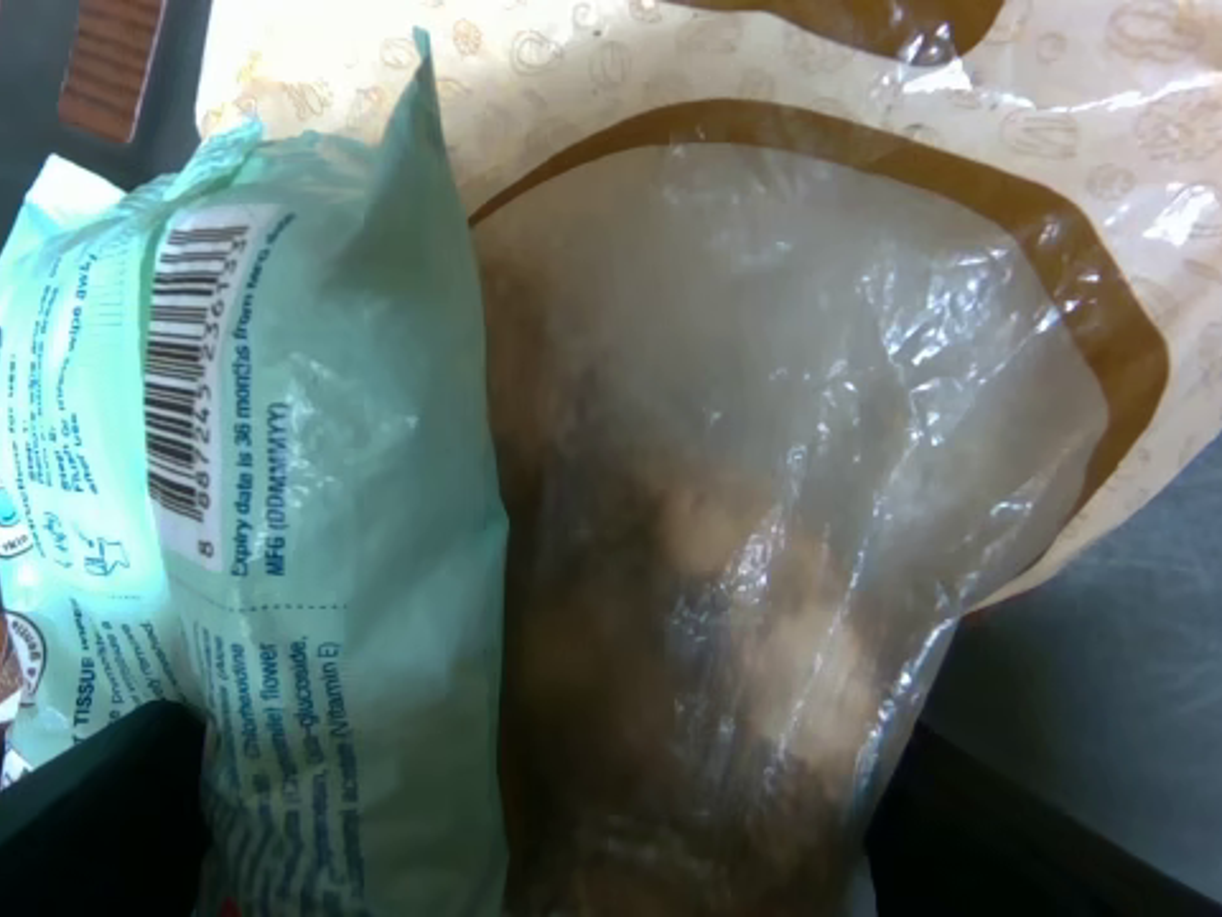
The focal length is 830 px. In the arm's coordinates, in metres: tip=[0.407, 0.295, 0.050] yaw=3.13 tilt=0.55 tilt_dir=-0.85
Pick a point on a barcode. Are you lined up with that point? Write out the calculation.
Barcode: at (202, 250)
Going straight down, the gripper lands at: (520, 753)
Gap right in the picture ≈ -0.016 m
Gap up in the picture ≈ 0.053 m
Picture right, in the arm's axes = (cos(yaw), sin(yaw)) = (cos(3.13), sin(3.13)) = (-1.000, 0.012)
Picture up, in the arm's axes = (-sin(yaw), cos(yaw)) = (-0.012, -1.000)
Move = gap right * picture right + gap up * picture up = -0.016 * (-1.000, 0.012) + 0.053 * (-0.012, -1.000) = (0.015, -0.053) m
New position = tip + move = (0.407, 0.295) + (0.015, -0.053) = (0.422, 0.242) m
Length of the move = sqrt(0.015^2 + (-0.053)^2) = 0.055 m
Lined up (within 0.02 m)? 0.055 >= 0.02, so no
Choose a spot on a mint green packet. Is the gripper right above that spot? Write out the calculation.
Mint green packet: at (235, 447)
Going straight down, the gripper lands at: (520, 753)
Gap right in the picture ≈ -0.010 m
Gap up in the picture ≈ 0.037 m
Picture right, in the arm's axes = (cos(yaw), sin(yaw)) = (cos(3.13), sin(3.13)) = (-1.000, 0.012)
Picture up, in the arm's axes = (-sin(yaw), cos(yaw)) = (-0.012, -1.000)
Move = gap right * picture right + gap up * picture up = -0.010 * (-1.000, 0.012) + 0.037 * (-0.012, -1.000) = (0.010, -0.037) m
New position = tip + move = (0.407, 0.295) + (0.010, -0.037) = (0.417, 0.258) m
Length of the move = sqrt(0.010^2 + (-0.037)^2) = 0.038 m
Lined up (within 0.02 m)? 0.038 >= 0.02, so no
